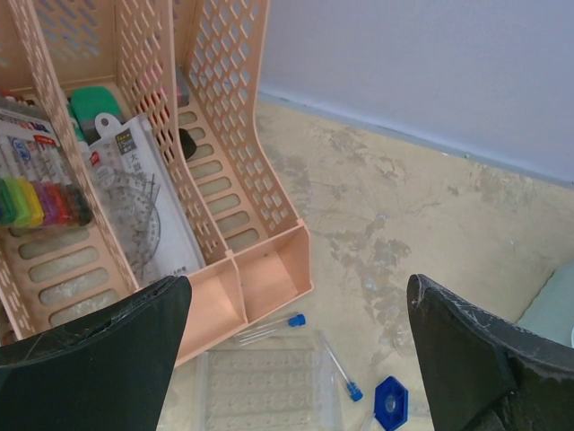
Give an estimate of the distance between the rack @ x=267, y=391 and the peach organizer @ x=231, y=171. (Unit: cm)
Answer: About 25.2 centimeters.
How far is the point at x=523, y=157 from where the picture was taken? (Unit: cm)
Answer: About 69.1 centimeters.
Determine the additional camera distance of the point at x=450, y=126 over the point at x=348, y=339. (Unit: cm)
Answer: About 16.1 centimeters.
What depth would a depth sensor at the camera report for the peach organizer @ x=231, y=171? (Unit: cm)
Answer: About 47.5 centimeters.
what is distance of the rack @ x=267, y=391 to the camera
(Unit: cm)
Answer: About 40.2 centimeters.
Could you figure out which of the point at x=277, y=43 and the point at x=310, y=131 is farther away?
Answer: The point at x=310, y=131.
farther from camera: the point at x=421, y=290 or the point at x=66, y=134?
Answer: The point at x=66, y=134.
